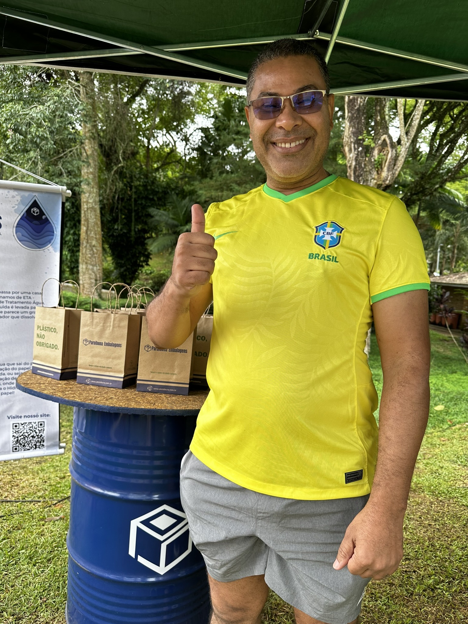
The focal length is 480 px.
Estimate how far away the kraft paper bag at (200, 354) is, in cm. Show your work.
Opposite edges: (205, 315), (198, 385)
Physical size ≈ 33.5 cm
Size in the image = sqrt((205 - 198)^2 + (385 - 315)^2) = 70 px
Distance from the camera = focal length * physical size / size in the image = 480 * 33.5 / 70 = 229.7 cm
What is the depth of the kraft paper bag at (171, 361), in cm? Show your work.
Opposite edges: (145, 316), (138, 391)
Physical size ≈ 33.5 cm
Size in the image = sqrt((145 - 138)^2 + (391 - 316)^2) = 75 px
Distance from the camera = focal length * physical size / size in the image = 480 * 33.5 / 75 = 214.4 cm
